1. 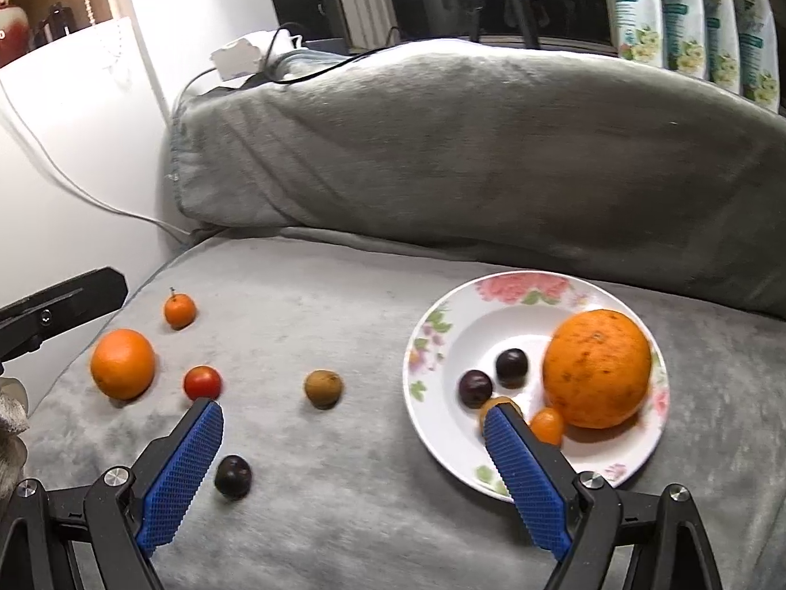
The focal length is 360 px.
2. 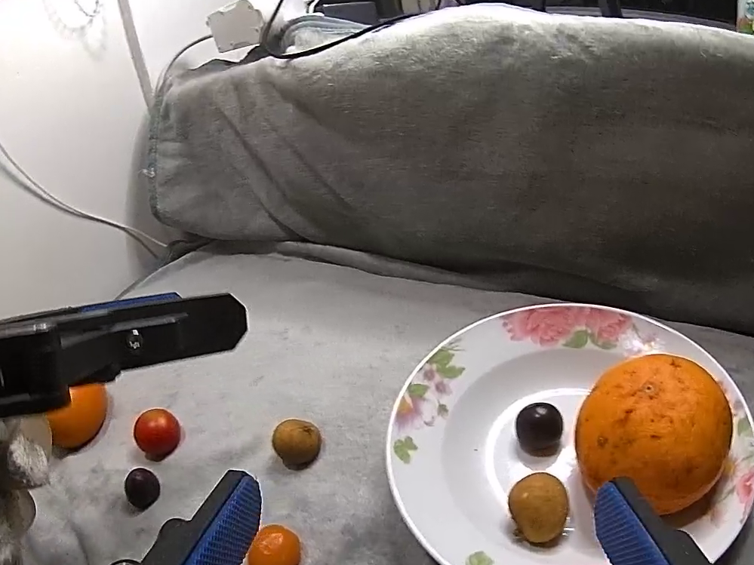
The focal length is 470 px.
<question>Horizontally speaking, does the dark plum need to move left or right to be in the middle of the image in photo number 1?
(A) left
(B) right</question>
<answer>(B) right</answer>
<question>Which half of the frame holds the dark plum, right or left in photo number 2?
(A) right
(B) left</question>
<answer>(A) right</answer>
